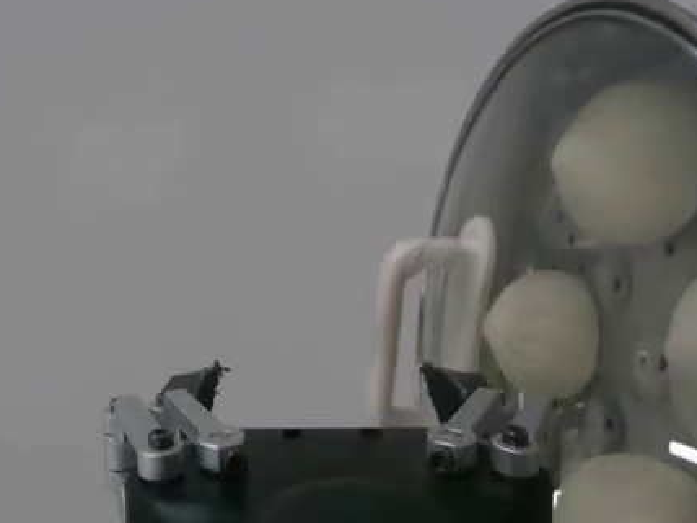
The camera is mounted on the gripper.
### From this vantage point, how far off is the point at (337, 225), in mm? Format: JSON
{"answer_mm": 499}

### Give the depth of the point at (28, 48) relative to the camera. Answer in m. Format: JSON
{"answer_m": 0.461}

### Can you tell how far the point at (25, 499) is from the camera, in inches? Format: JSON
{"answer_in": 19.0}

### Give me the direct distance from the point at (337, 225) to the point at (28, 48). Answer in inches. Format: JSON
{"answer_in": 13.0}

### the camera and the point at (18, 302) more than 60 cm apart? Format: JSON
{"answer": false}

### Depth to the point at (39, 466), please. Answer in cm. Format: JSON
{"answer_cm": 48.3}

